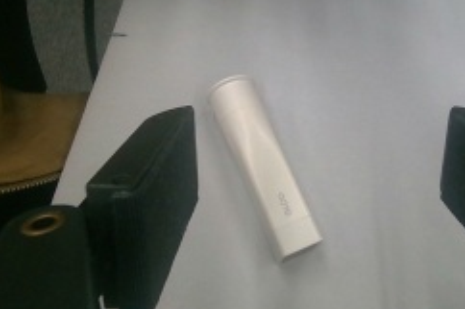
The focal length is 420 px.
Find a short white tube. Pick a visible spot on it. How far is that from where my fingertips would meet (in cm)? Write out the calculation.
Where the fingertips would meet: at (309, 131), depth ≈ 11.2 cm
Short white tube: at (264, 166), depth ≈ 18.9 cm
Ahead = object depth - fingertip depth = 18.9 - 11.2 = 7.7 cm
Right of the fingertips ≈ -1.5 cm
Down from the fingertips ≈ 2.0 cm
Total distance = √(ahead² + right² + down²) = √(7.7² + (-1.5)² + 2.0²) = 8.1 cm
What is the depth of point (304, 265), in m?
0.19
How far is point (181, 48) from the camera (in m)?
0.25
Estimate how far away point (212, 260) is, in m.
0.19
